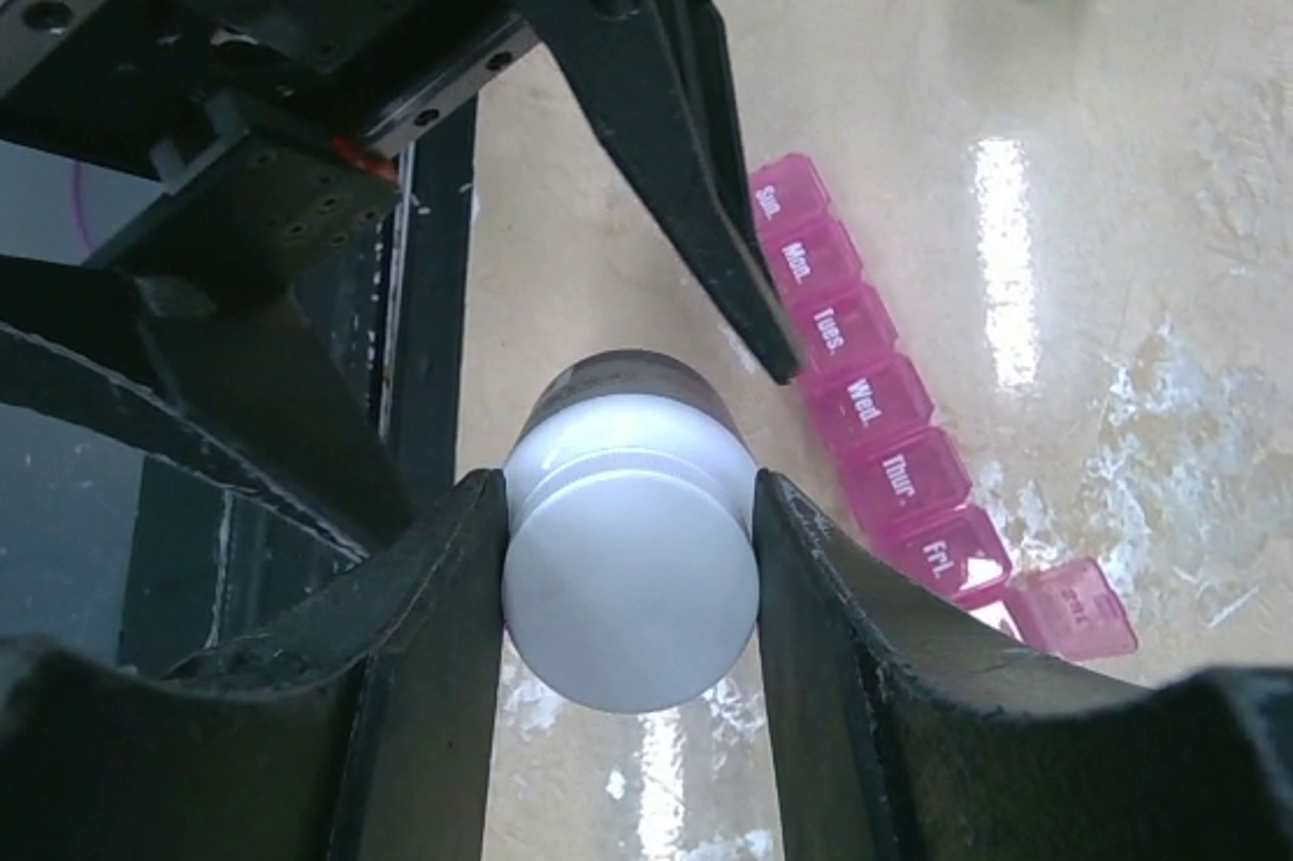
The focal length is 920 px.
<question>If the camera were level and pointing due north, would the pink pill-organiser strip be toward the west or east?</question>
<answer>east</answer>
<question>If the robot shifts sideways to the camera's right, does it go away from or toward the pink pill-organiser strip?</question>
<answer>toward</answer>
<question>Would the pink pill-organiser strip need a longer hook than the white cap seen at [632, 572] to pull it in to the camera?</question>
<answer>yes</answer>
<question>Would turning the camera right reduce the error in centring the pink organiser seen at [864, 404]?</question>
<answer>yes</answer>
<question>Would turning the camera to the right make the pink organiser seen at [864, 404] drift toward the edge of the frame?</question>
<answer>no</answer>
